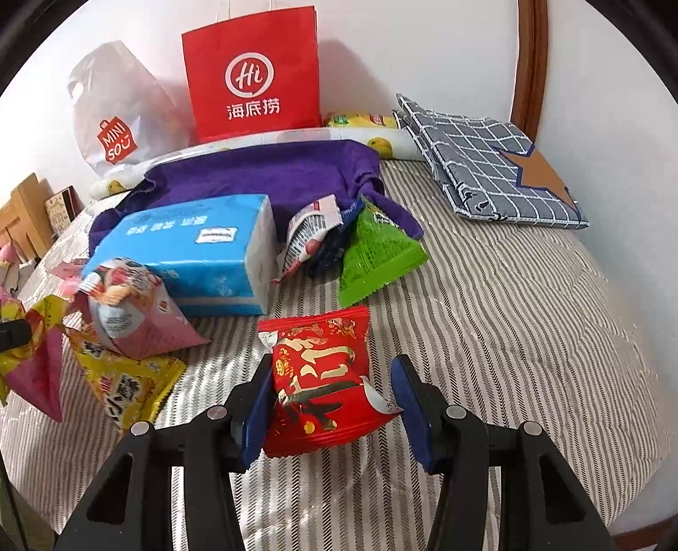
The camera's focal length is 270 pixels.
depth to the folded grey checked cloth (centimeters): 33.8
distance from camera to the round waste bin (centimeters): no round waste bin visible
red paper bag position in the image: (252, 74)
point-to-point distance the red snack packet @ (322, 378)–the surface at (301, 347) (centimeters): 1.8
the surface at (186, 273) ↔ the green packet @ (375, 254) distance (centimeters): 12.1
